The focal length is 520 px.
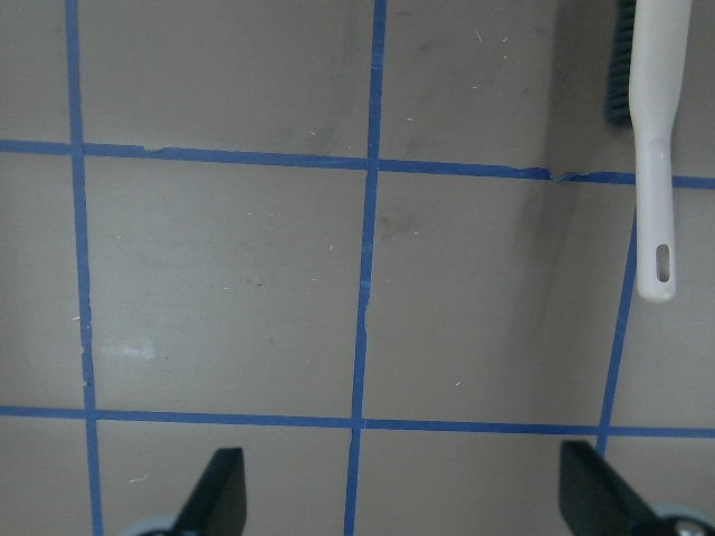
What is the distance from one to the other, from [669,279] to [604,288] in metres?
0.09

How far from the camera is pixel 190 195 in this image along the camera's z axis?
1.431 ft

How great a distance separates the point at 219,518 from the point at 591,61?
44.0 cm

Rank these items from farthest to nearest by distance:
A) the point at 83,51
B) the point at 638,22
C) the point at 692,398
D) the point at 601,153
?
the point at 692,398, the point at 601,153, the point at 83,51, the point at 638,22

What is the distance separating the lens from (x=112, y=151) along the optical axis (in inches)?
16.76

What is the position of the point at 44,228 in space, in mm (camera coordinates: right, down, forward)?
(-266, -35, 438)

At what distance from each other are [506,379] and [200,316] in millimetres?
284

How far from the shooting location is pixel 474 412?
488 mm

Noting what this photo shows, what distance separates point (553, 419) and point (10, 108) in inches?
21.45

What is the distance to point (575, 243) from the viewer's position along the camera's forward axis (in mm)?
456

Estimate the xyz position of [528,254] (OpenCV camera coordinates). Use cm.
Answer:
(15.0, -1.4, 45.6)

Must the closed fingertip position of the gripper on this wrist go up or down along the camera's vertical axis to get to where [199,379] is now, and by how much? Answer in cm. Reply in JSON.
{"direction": "down", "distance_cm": 4.2}

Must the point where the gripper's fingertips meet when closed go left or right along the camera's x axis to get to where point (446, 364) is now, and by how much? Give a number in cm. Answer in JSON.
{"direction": "right", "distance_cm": 6.8}

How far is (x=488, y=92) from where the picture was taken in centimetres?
42.6

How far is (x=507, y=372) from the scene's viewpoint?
0.48 metres

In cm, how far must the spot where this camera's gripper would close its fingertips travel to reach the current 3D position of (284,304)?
31.0

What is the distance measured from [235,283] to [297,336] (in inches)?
2.88

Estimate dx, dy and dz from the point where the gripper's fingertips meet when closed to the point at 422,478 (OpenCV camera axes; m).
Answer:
(0.050, 0.144, 0.340)

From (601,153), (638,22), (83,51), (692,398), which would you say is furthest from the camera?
(692,398)

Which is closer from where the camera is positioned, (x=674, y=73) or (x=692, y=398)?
(x=674, y=73)

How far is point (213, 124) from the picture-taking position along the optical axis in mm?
424

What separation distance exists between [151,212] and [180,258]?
0.148ft

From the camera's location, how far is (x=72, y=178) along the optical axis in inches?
16.92

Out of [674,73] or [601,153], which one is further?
[601,153]

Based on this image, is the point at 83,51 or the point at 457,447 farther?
the point at 457,447

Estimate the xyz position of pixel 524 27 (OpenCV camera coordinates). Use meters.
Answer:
(0.133, -0.195, 0.416)

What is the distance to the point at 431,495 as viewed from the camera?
0.51 metres
